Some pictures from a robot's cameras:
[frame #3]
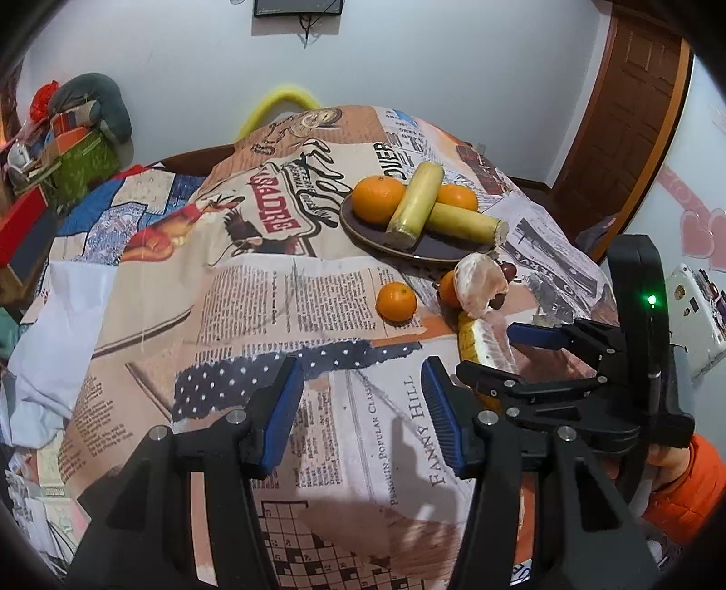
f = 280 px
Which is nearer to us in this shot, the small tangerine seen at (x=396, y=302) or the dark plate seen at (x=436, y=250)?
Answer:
the small tangerine
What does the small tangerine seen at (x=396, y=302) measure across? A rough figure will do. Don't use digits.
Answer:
thirty-four millimetres
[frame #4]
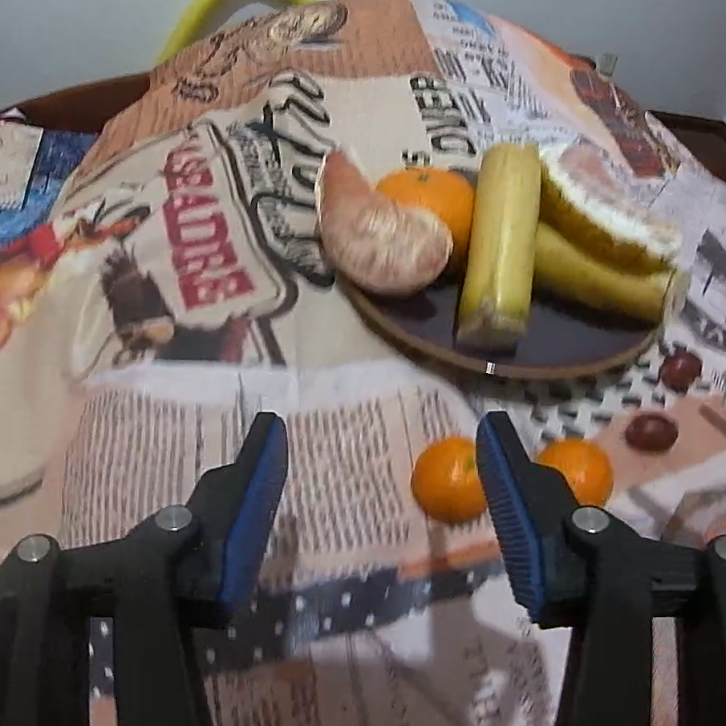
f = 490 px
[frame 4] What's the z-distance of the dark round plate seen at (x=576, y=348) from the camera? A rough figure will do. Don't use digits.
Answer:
two hundred thirty-nine millimetres
